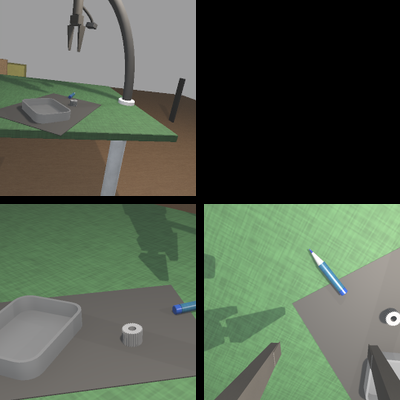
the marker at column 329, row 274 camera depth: 33.5 cm
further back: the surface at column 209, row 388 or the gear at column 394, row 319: the surface at column 209, row 388
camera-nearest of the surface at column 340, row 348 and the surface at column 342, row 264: the surface at column 342, row 264
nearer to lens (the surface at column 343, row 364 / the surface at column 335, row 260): the surface at column 335, row 260
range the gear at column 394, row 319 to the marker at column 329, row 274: 16.2 cm
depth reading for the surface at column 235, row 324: 43.2 cm
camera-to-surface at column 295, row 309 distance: 39.1 cm
